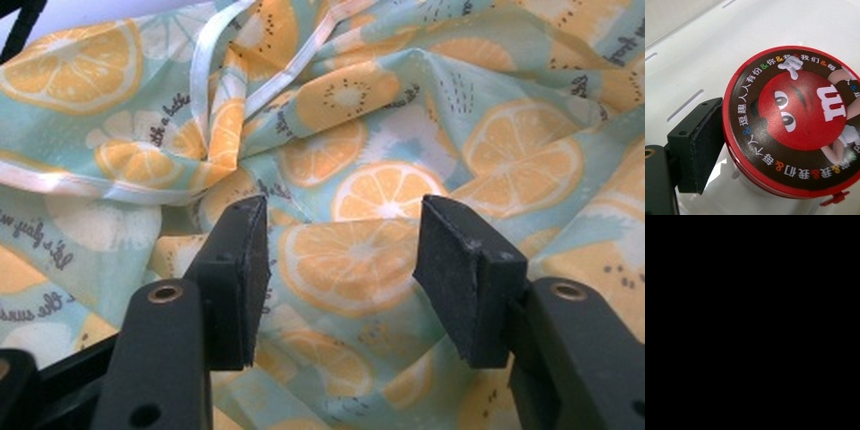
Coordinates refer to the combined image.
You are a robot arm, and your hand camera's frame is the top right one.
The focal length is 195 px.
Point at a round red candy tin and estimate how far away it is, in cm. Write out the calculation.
Pixel: (801, 121)
Edge pixels: (793, 45), (808, 197)
Size in the image = √((808 - 793)² + (197 - 45)²) = 153 px
Actual size ≈ 6.0 cm
Distance from the camera = focal length × actual size / size in the image = 195 × 6.0 / 153 = 7.6 cm
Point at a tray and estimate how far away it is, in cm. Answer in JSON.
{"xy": [651, 54], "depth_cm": 16.7}
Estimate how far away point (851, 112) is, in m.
0.08
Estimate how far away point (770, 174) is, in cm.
6.4
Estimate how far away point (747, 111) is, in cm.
7.3
